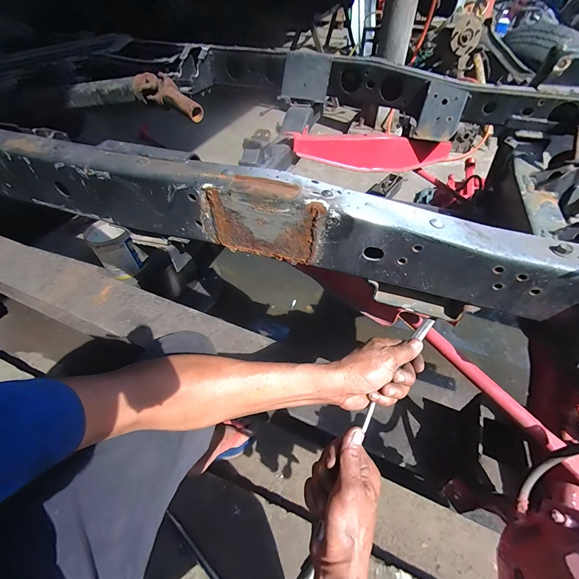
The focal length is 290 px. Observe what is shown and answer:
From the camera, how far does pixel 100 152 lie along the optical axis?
0.404 metres

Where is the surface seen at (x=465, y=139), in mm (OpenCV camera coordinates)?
(1011, -862, 1672)

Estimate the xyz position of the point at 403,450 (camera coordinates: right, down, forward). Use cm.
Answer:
(18.9, 26.6, 48.3)

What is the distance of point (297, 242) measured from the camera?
383mm

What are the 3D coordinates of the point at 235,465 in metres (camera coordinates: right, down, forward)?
(-0.146, 0.477, 0.792)

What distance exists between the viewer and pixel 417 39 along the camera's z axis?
1612 mm

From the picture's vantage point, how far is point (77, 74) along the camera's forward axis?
83.0cm

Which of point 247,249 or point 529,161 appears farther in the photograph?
point 529,161

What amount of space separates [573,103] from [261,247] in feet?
2.945

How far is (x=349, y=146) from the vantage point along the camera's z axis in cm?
83.1

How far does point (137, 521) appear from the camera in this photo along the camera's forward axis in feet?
1.160

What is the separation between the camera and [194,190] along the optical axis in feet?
1.205

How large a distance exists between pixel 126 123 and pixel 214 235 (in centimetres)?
72.0

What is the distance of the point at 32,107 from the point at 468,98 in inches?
46.14

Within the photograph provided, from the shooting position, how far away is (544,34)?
1.480 meters

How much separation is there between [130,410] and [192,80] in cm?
99.5

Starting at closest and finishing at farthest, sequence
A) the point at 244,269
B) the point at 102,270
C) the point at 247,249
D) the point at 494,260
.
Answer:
the point at 494,260, the point at 247,249, the point at 102,270, the point at 244,269

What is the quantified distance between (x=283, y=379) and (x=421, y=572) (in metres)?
0.662

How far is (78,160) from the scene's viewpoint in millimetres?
399

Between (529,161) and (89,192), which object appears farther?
(529,161)

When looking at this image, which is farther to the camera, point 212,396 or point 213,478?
point 213,478

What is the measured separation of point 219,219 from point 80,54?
3.001 feet

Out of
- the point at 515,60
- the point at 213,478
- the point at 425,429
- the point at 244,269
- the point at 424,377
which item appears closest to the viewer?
the point at 425,429
